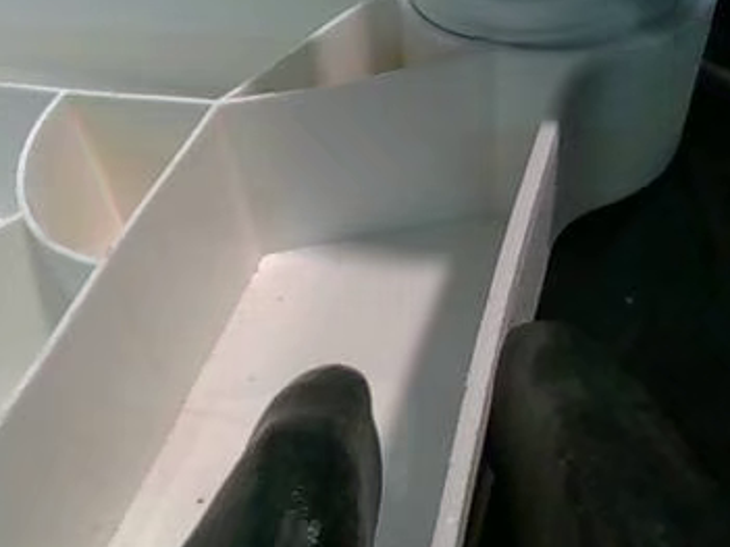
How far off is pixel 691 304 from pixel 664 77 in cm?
3.7

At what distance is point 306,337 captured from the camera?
15.1 centimetres

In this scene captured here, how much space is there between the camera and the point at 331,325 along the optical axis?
152mm

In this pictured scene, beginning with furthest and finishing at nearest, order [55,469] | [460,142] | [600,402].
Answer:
[460,142]
[55,469]
[600,402]

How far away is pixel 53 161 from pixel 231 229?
0.107 ft

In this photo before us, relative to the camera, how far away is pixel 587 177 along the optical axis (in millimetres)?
147

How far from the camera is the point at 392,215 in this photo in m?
0.160

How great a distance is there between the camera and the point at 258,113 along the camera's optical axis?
14.4cm

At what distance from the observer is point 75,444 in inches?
4.57

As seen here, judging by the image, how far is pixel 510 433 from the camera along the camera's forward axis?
3.31 inches

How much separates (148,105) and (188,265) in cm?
2.9

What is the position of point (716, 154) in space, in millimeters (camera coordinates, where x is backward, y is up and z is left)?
(-154, 21, -63)

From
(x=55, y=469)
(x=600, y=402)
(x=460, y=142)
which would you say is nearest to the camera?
(x=600, y=402)

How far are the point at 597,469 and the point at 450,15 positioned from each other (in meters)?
0.090

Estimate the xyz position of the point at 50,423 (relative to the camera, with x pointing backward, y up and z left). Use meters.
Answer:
(-0.111, -0.020, 0.042)

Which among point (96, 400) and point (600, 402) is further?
point (96, 400)

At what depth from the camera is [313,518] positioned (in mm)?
67

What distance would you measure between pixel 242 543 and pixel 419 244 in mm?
100

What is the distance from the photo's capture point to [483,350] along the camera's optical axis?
96mm

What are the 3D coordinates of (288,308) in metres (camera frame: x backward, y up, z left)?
(-0.157, -0.007, 0.014)

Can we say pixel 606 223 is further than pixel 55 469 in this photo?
Yes

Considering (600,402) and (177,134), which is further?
(177,134)

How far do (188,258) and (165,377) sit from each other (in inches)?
0.79
